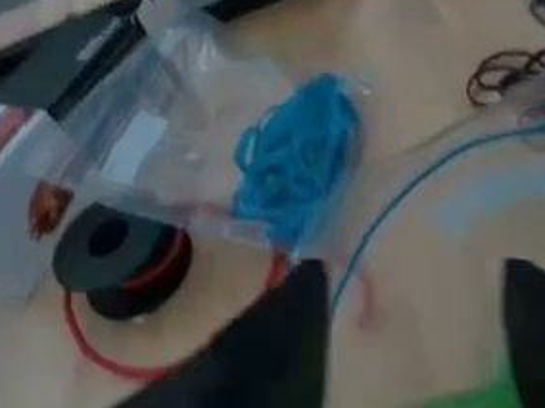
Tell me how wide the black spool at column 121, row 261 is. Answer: Approximately 7.0 cm.
